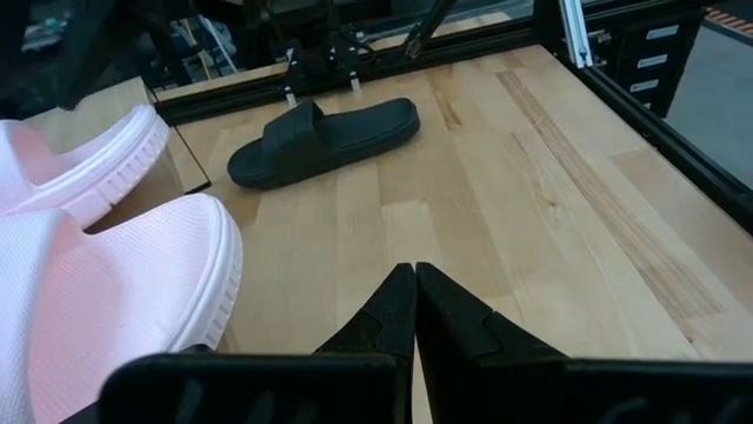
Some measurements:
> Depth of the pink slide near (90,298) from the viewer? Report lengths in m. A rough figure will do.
0.13 m.
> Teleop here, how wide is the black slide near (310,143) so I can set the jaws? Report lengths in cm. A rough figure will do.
8 cm.
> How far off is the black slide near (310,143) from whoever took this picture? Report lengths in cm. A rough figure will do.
43 cm.
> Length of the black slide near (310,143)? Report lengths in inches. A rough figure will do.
9 in.
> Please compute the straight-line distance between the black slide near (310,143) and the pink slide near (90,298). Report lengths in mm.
314 mm.
